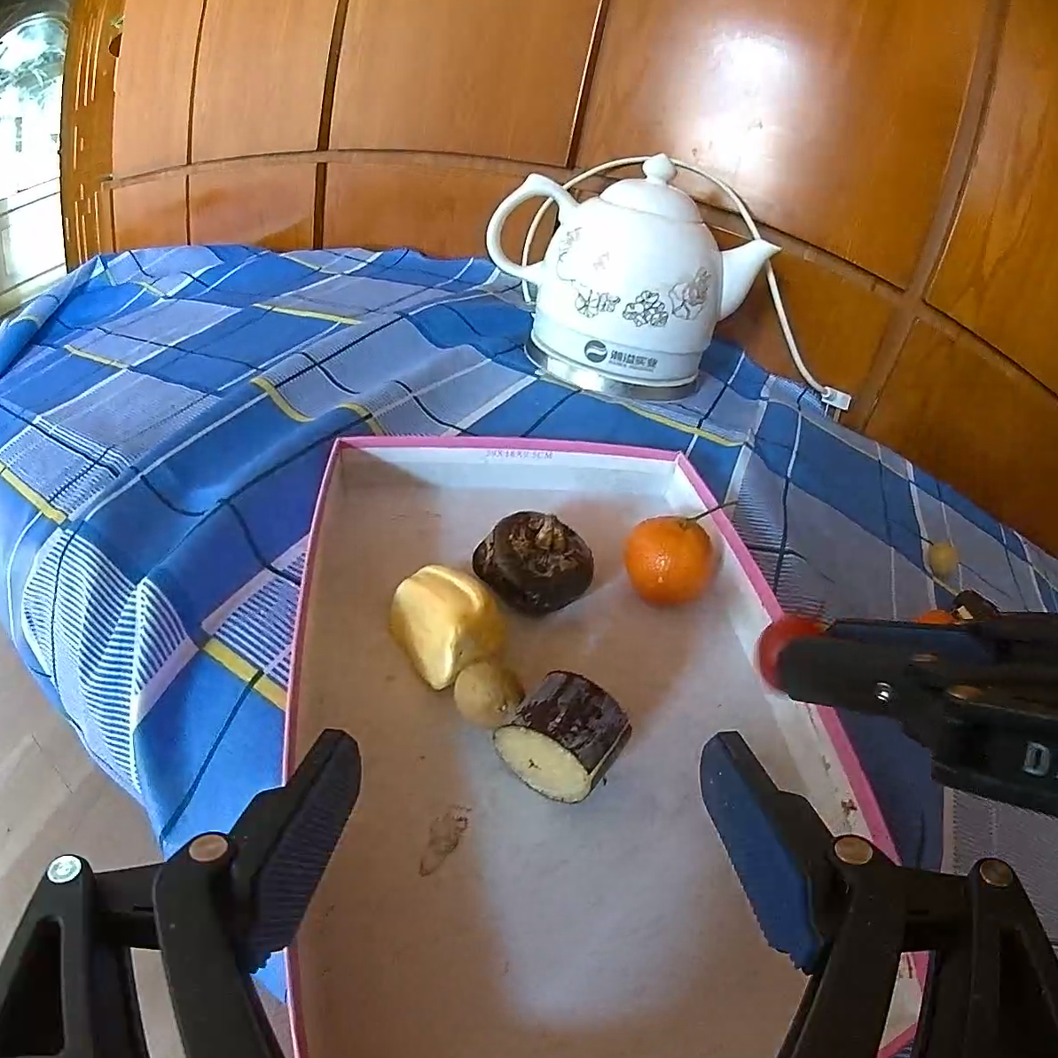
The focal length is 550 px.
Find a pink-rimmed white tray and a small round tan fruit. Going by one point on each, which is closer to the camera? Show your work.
Pink-rimmed white tray: pixel (579, 965), depth ~ 13.2 cm
Small round tan fruit: pixel (486, 689), depth ~ 17.2 cm
Comparison: 13.2 < 17.2
Closer to the camera: pink-rimmed white tray
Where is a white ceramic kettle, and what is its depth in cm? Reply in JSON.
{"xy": [633, 280], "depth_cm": 33.2}
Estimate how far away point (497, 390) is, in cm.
36.5
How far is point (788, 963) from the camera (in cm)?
13.4
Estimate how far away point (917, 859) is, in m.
0.150
